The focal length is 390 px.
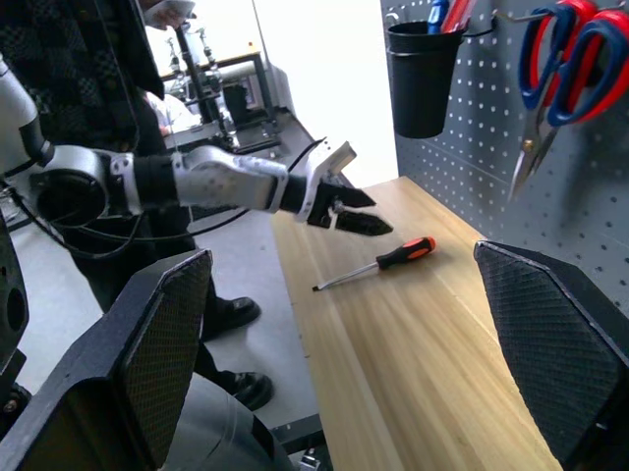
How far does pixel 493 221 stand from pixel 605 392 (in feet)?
1.695

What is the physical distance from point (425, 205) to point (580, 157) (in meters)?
0.318

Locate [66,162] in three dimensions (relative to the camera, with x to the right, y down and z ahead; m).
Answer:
(-0.231, -0.068, 0.364)

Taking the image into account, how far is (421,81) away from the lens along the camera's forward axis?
1.389 ft

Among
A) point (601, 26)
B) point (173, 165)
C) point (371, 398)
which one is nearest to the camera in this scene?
point (601, 26)

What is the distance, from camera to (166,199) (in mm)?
423

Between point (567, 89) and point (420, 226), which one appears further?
point (420, 226)

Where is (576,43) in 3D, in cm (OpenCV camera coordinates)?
(18.2, -13.0, 26.1)

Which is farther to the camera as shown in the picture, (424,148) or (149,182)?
(424,148)

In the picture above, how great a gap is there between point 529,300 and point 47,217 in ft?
1.375

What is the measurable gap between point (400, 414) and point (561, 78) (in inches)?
11.58

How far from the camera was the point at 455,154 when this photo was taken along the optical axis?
22.43 inches

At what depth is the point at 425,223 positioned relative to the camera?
1.955ft

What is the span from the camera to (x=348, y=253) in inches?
22.37

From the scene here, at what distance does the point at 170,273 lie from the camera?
79 mm

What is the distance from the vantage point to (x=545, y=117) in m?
0.314

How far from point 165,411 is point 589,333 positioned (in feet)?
0.246

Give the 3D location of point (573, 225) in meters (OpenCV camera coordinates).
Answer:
(0.257, -0.009, 0.373)

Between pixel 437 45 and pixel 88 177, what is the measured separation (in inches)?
14.57

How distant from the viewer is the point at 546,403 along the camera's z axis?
7.4cm

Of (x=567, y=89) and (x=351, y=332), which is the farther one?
(x=351, y=332)

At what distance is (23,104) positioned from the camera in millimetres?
326

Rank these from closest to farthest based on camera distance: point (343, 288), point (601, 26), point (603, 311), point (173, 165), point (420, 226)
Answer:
1. point (603, 311)
2. point (601, 26)
3. point (173, 165)
4. point (343, 288)
5. point (420, 226)
